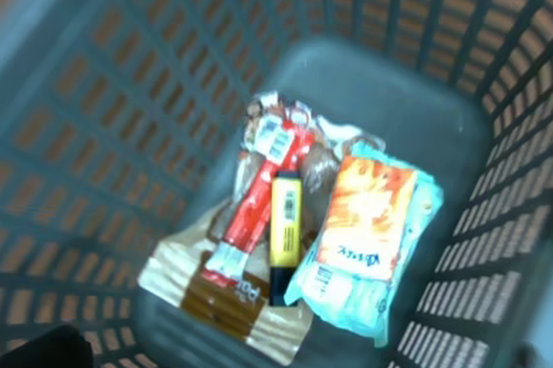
> In what sideways direction, relative to this photo, does the yellow highlighter at (287, 186) have to be moved to line up with the gripper?
right
> Can you tell me whether moving the gripper 30 cm forward would bring its fingertips beyond the teal packet at (349, 300)?
yes
> On which side of the gripper does the teal packet at (349, 300) appear in the picture, right or left?
right
> To get the teal packet at (349, 300) onto the yellow highlighter at (287, 186), is the required image direction down or up?
up
